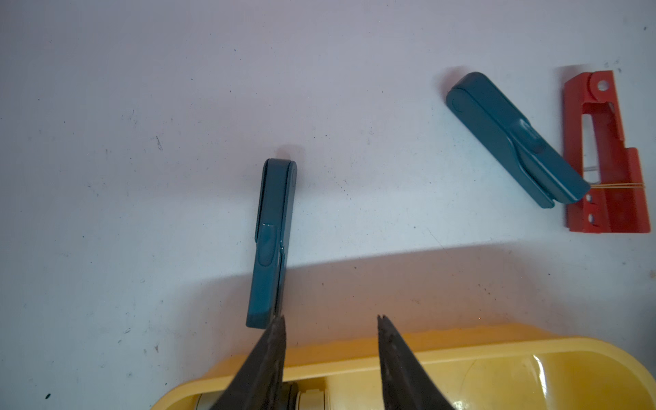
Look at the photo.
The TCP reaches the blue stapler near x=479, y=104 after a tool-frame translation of 13.8 centimetres to the right, 6.8 centimetres up and 16.1 centimetres forward.
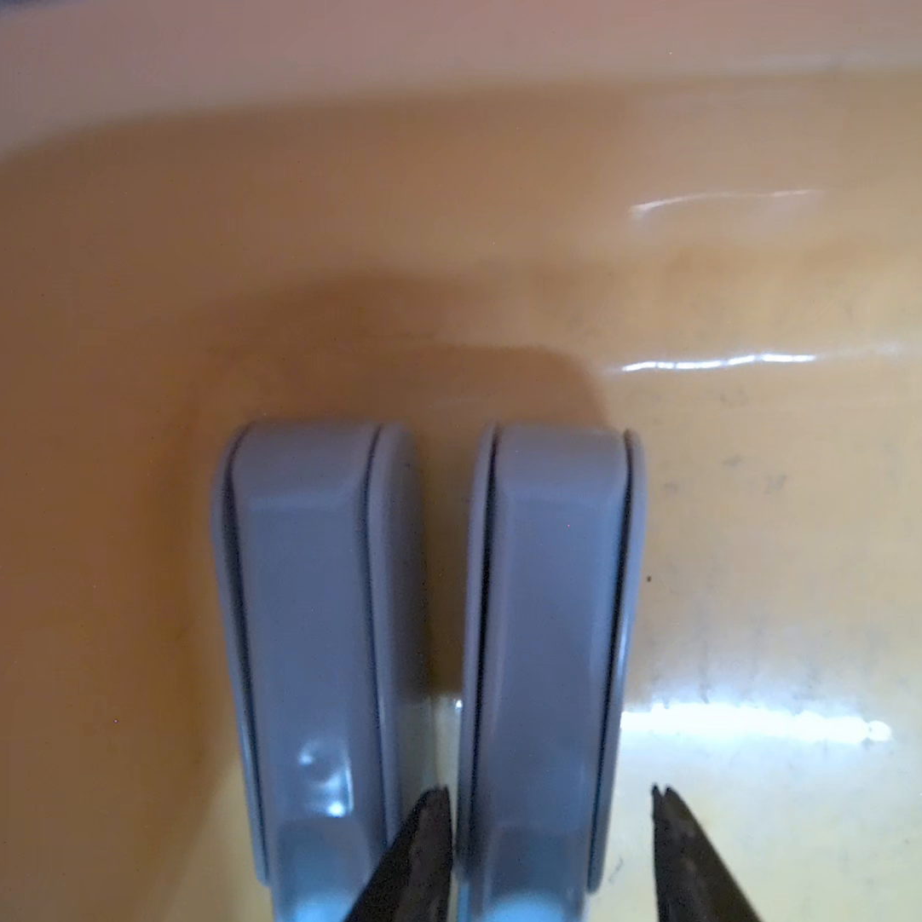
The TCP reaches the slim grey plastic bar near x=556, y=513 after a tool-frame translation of 0.2 centimetres to the right, 4.7 centimetres up and 1.5 centimetres forward.
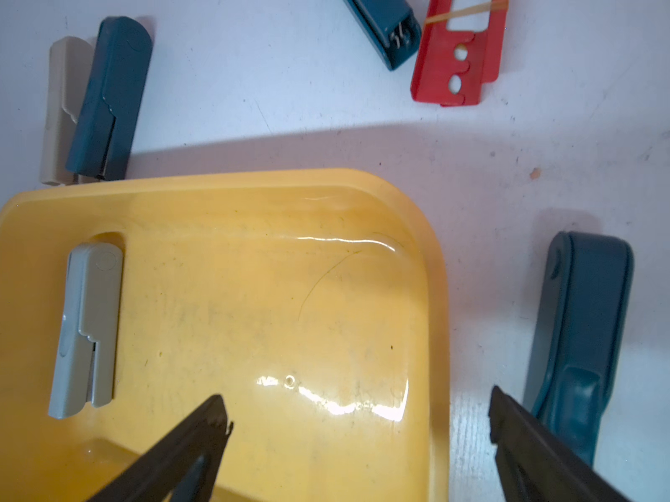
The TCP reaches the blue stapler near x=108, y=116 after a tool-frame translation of 23.9 centimetres to the left, 7.6 centimetres up and 21.9 centimetres forward.
